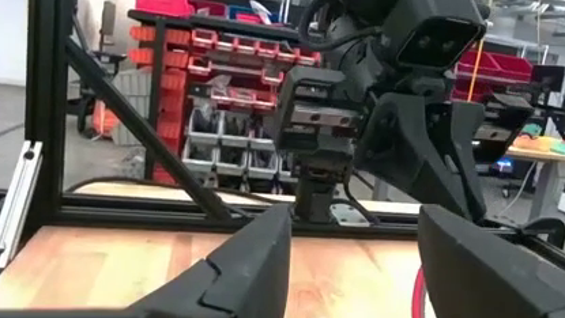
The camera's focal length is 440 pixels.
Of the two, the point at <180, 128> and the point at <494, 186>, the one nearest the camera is the point at <180, 128>.
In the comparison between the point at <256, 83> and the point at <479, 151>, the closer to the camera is the point at <479, 151>.
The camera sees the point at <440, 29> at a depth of 10 inches.
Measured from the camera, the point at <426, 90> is 11 inches away.
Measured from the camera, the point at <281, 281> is 4 inches away.
